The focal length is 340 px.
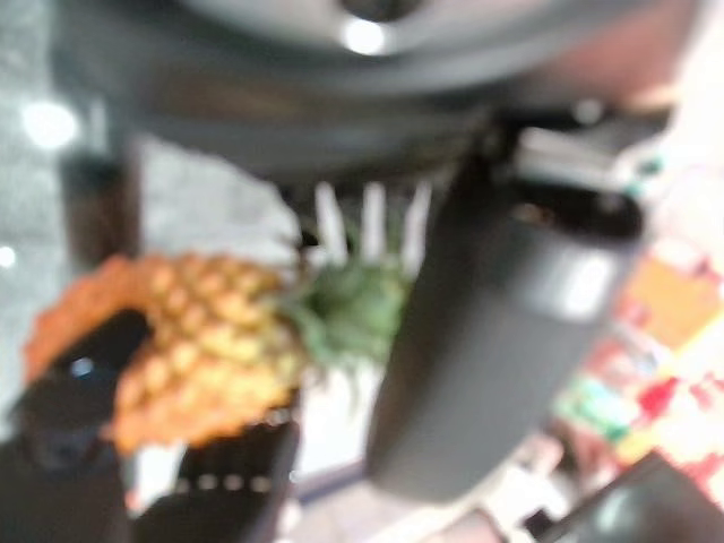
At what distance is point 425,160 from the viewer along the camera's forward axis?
61 mm

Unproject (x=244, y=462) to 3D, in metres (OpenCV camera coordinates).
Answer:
(-0.064, 0.084, 0.163)

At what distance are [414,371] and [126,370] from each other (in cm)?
12.3

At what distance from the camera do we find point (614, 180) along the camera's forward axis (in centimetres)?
5.3

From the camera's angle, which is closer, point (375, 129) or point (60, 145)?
point (375, 129)

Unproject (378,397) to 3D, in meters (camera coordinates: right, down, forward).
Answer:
(0.000, 0.026, 0.079)

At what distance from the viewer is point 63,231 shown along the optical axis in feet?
0.569

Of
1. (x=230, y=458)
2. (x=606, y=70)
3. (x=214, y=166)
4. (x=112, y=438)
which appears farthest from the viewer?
(x=214, y=166)

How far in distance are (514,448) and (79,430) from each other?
12.3cm

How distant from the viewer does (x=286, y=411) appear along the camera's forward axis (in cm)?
16.9

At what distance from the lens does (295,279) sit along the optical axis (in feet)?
0.494

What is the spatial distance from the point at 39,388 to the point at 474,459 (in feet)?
0.422

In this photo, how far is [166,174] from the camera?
44.6cm

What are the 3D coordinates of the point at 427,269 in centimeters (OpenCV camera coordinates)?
(0.9, -0.3, 6.1)

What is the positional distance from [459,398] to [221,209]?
53.5cm

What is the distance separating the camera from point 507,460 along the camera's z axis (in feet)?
0.230

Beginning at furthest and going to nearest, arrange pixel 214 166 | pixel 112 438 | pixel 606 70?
1. pixel 214 166
2. pixel 112 438
3. pixel 606 70

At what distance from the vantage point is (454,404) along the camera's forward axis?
0.204 ft

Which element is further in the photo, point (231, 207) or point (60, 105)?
point (231, 207)

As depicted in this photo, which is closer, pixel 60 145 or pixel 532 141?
pixel 532 141

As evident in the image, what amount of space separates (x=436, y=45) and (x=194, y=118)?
3.8 centimetres

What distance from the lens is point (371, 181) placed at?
69 millimetres

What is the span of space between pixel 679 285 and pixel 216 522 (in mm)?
344
